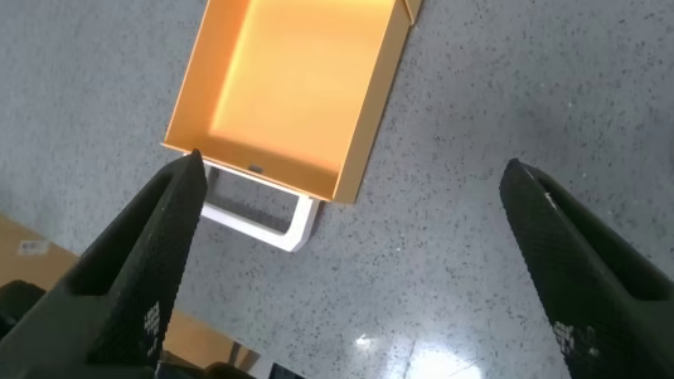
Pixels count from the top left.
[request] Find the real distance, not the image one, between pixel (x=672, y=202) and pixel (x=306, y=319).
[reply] 312 mm.
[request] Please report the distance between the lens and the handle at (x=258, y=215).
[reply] 425 mm.
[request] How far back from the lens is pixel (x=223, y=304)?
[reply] 427 mm.
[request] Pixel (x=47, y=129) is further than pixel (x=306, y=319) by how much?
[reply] 166 mm.
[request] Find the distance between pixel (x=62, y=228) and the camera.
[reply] 524 mm.
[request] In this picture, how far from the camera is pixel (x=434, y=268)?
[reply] 360 mm.
